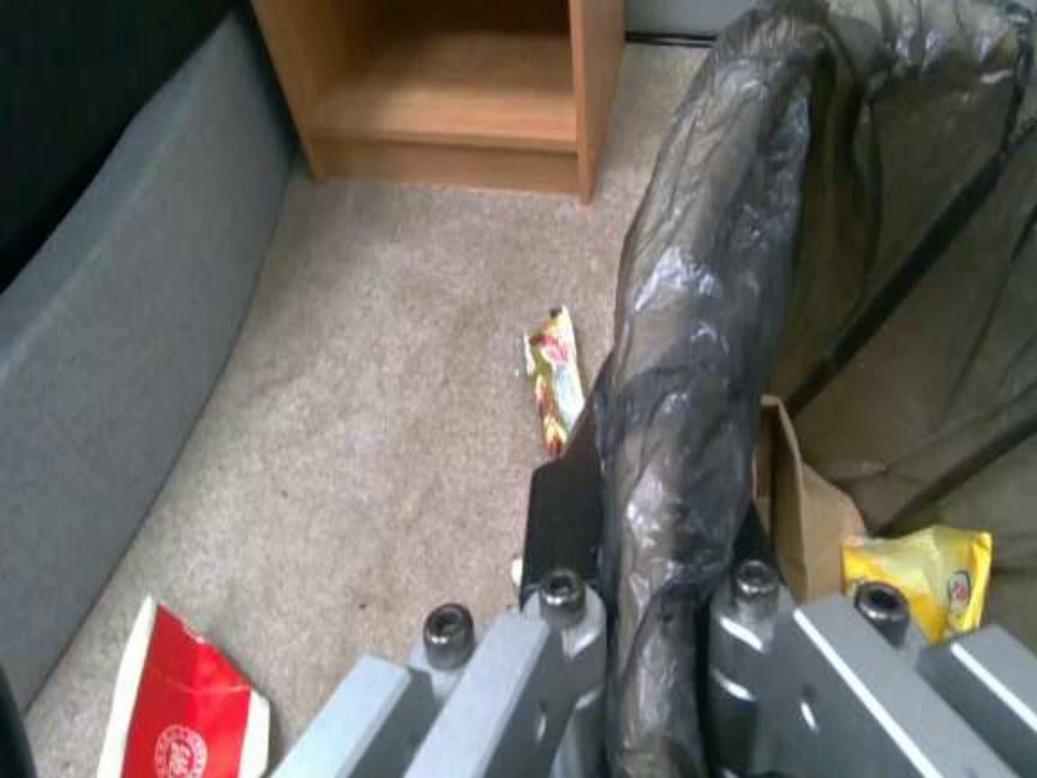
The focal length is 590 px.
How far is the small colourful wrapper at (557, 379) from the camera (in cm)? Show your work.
Actual size ≈ 5.2 cm
Edges: (530, 384), (581, 375)
Apparent size = √((581 − 530)² + (384 − 375)²) = 52 px
Depth = focal length × actual size / apparent size = 590 × 5.2 / 52 = 59.0 cm
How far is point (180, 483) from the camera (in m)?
0.636
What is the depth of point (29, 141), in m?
0.484
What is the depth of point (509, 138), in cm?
76.0
